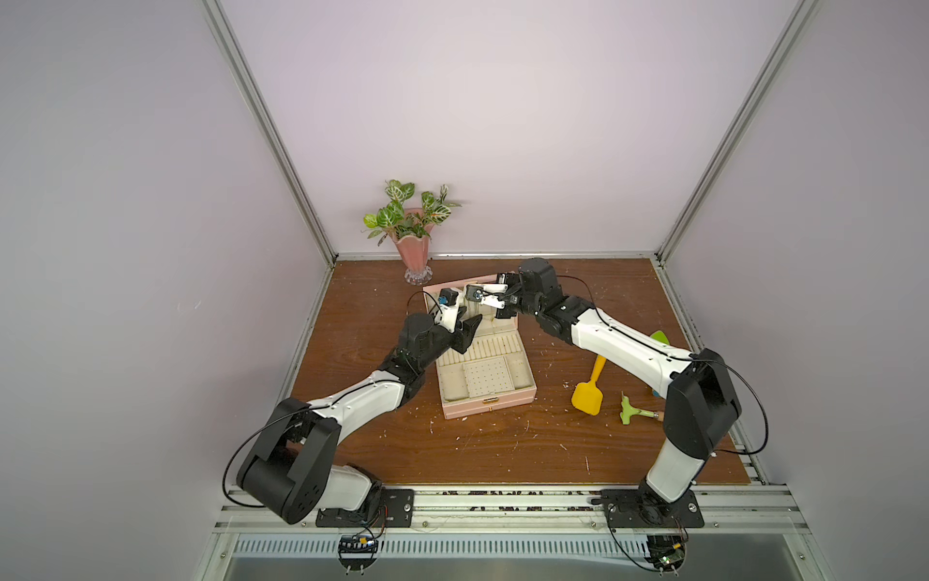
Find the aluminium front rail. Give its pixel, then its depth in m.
(445, 507), 0.769 m
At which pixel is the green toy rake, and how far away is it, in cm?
(625, 417), 86.5 cm
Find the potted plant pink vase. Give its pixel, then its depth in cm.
(410, 229), 103.4 cm
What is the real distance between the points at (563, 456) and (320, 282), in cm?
95.8
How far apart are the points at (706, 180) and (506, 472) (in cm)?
96.0
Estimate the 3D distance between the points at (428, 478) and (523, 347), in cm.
37.9
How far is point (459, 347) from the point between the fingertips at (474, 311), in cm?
10.7
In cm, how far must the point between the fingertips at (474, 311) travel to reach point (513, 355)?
16.8
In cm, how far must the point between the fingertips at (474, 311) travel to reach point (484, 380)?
17.3
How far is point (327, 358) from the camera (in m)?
1.00
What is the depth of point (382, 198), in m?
0.99
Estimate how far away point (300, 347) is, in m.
1.06
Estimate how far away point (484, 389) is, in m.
0.85
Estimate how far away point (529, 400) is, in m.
0.88
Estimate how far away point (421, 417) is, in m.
0.88
